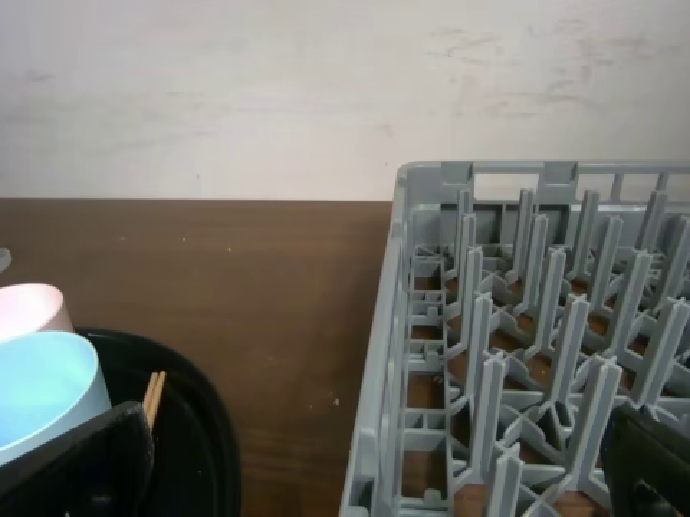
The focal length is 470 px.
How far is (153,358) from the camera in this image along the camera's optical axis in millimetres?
354

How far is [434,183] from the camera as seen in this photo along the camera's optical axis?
44.7 centimetres

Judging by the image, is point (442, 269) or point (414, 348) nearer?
point (414, 348)

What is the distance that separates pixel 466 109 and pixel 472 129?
2.5cm

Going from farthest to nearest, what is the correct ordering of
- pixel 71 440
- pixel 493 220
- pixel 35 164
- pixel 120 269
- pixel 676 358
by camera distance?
1. pixel 35 164
2. pixel 120 269
3. pixel 493 220
4. pixel 676 358
5. pixel 71 440

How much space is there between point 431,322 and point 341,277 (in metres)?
0.12

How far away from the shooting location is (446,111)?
552mm

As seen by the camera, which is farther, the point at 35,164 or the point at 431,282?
the point at 35,164

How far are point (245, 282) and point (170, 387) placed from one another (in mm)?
154

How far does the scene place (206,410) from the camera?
31.1cm

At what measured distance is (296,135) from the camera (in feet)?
1.98

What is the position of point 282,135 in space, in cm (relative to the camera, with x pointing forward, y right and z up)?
(60.6, -7.9, 15.8)

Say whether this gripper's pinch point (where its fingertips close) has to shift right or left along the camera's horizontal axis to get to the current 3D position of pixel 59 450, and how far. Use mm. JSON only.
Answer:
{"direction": "left", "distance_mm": 48}

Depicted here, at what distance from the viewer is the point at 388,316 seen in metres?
0.24

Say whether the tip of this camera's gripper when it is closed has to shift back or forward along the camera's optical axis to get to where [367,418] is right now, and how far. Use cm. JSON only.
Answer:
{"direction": "forward", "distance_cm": 9.3}

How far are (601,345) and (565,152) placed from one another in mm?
301

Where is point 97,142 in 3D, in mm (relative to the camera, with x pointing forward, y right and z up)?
(660, -342, 160)

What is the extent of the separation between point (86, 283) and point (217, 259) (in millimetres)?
131

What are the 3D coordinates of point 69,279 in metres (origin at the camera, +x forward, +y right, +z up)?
(0.503, -0.288, -0.022)

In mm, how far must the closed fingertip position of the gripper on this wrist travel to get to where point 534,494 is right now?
186

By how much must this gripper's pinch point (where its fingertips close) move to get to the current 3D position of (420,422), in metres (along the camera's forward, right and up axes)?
(0.194, 0.043, -0.068)

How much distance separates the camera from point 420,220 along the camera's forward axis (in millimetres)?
467

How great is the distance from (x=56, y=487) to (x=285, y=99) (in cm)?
56.1

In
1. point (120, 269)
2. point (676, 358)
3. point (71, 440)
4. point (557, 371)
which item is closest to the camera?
point (71, 440)

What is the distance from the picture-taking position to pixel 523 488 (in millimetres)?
235

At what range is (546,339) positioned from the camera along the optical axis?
0.33m

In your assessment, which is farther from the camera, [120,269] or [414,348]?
[120,269]
